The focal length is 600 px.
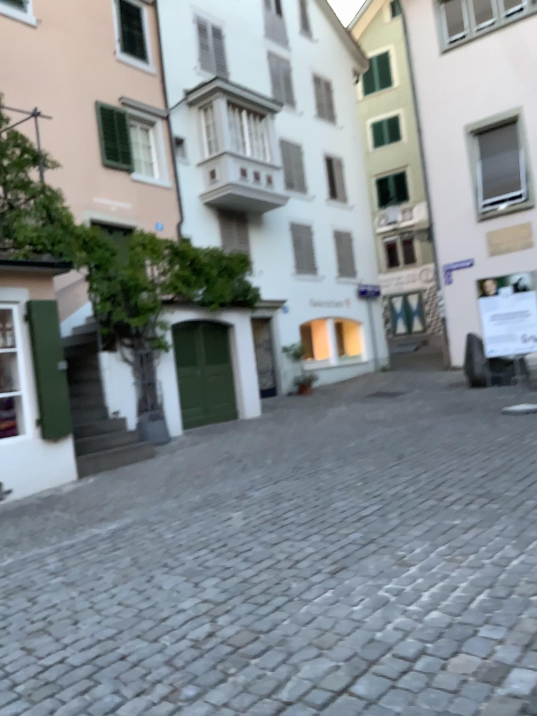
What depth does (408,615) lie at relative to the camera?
2.93 m

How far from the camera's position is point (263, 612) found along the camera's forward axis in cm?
314

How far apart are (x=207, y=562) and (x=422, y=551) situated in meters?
1.39

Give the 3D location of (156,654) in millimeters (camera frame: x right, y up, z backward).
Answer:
(-521, -1433, -2834)

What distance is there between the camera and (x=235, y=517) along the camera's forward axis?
4.94 metres

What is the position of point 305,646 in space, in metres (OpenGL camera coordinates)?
(0.17, -1.35, -2.75)

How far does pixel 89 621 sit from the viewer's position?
131 inches

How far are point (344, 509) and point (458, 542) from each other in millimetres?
1199

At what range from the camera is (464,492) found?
15.9ft

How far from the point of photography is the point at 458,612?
9.53ft

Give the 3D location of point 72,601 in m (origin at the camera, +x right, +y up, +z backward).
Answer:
(-1.18, -1.52, -3.64)

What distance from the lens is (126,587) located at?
3.74 m

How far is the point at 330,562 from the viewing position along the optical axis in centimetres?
374

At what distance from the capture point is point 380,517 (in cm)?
455
